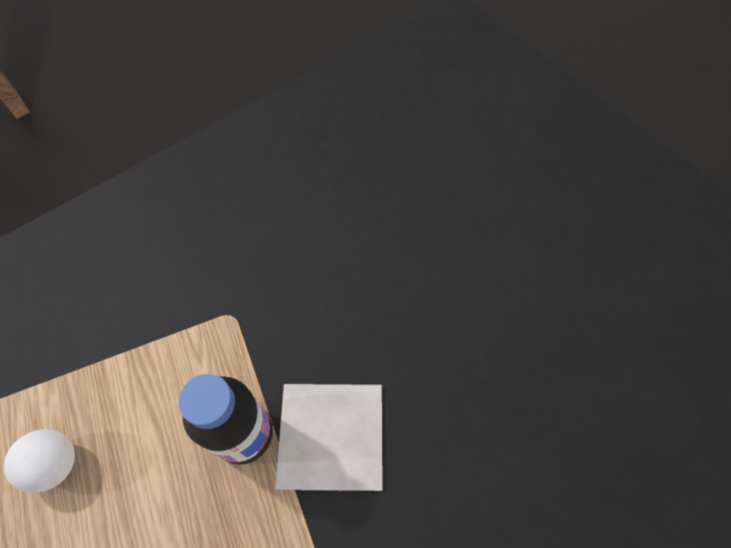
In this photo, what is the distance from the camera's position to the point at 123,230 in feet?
1.598

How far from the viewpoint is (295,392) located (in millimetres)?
414

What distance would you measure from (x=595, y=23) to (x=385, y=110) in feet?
5.298

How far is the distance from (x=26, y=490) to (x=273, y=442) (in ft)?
0.555

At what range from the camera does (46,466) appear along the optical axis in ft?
1.168

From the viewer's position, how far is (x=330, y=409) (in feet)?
1.337

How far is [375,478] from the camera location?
0.385 meters

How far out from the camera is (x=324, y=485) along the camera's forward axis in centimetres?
38.2

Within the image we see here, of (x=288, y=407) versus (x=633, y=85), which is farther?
(x=633, y=85)

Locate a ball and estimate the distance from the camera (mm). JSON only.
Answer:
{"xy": [39, 461], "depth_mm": 354}

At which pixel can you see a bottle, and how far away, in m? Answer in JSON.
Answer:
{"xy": [225, 418], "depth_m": 0.308}

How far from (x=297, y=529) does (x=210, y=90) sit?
1.550m

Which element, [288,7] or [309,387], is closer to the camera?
[309,387]

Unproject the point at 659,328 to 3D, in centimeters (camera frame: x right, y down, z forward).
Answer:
(25.1, 4.7, 44.4)

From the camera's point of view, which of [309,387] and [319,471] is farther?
[309,387]

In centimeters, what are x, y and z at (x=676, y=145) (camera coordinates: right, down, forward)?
(92.6, -38.4, 154.7)

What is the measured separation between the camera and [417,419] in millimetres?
408

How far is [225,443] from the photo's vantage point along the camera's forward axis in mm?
323

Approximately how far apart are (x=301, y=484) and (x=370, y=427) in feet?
0.216
